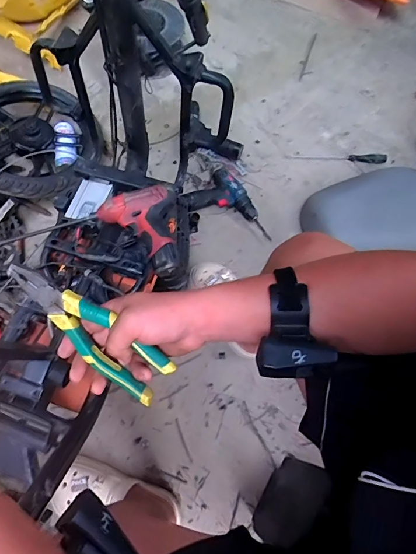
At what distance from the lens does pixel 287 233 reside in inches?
41.28

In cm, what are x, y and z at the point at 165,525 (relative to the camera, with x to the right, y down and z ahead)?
(-4.8, 26.6, 41.2)

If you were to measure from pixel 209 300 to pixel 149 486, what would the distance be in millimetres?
583

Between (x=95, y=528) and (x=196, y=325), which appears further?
(x=196, y=325)

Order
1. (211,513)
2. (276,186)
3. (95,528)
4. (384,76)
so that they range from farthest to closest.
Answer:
1. (384,76)
2. (276,186)
3. (211,513)
4. (95,528)

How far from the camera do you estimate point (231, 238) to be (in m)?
1.026

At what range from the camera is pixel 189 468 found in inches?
32.58

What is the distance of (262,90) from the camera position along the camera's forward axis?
1163 mm

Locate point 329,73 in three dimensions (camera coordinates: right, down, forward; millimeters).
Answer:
(392, -666, 1193)

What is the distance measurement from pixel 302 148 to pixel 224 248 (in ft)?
1.380

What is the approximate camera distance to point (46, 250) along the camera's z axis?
671mm

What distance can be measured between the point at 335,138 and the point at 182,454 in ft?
3.301

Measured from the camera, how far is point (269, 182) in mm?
1097

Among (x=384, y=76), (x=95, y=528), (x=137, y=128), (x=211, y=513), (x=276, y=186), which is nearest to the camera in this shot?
(x=95, y=528)

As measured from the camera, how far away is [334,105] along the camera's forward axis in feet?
3.902

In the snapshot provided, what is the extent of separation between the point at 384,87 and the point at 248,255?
75.3cm

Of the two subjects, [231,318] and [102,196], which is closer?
[231,318]

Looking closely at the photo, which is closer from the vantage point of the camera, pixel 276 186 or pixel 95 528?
pixel 95 528

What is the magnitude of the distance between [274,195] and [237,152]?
0.172 metres

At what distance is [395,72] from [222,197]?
0.758 meters

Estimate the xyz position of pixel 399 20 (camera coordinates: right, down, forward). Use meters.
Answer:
(0.638, -0.864, 1.241)

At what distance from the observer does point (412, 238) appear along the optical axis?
981 millimetres

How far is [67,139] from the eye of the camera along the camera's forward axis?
101.7 cm
